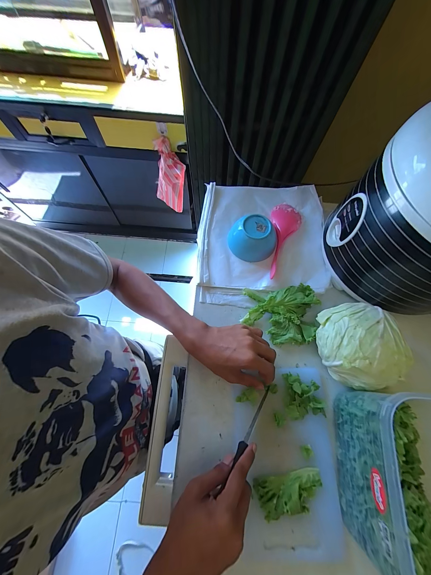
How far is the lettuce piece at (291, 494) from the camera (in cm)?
29.5
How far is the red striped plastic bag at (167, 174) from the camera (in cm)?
99.3
